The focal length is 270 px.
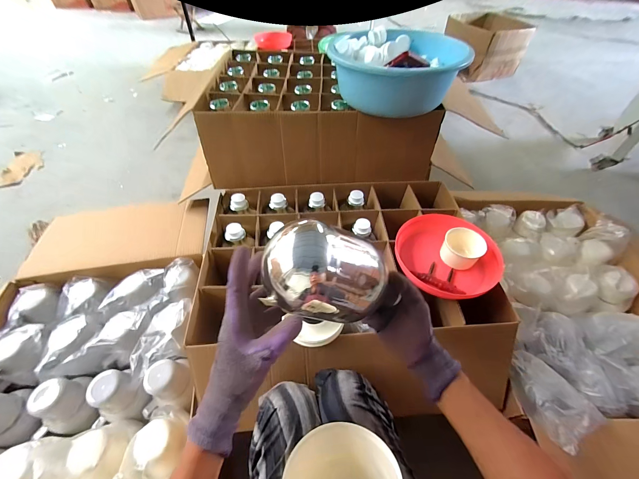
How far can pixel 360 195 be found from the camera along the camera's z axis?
80.1 cm

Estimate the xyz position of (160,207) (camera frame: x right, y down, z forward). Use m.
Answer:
(-0.627, -0.126, 1.081)

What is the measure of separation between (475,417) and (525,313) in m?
0.514

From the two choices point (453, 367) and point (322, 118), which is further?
point (322, 118)

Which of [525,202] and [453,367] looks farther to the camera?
[525,202]

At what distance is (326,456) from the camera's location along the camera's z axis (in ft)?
1.155

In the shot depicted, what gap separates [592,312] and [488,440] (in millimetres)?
815

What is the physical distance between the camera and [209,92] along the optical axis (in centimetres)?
82.6

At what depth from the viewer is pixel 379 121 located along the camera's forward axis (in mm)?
740

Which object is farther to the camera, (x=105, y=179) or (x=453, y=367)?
(x=105, y=179)

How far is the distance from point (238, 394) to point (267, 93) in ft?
2.804

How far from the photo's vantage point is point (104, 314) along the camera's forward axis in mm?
782

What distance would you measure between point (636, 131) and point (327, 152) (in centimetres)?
186.1

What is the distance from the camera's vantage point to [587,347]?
67.9 cm

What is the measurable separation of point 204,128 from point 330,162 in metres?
0.364

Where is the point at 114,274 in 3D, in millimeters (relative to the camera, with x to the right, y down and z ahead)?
(-666, 113, 889)

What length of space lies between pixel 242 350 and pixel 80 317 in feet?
2.541

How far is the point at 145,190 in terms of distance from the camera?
1.551 m

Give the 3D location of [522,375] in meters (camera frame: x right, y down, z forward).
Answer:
(0.442, 0.295, 0.595)

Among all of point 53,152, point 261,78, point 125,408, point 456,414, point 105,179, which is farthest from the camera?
point 53,152

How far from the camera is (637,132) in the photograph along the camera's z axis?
4.904 ft

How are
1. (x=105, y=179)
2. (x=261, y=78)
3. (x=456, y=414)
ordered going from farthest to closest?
(x=105, y=179) > (x=261, y=78) > (x=456, y=414)

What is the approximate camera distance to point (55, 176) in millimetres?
1557
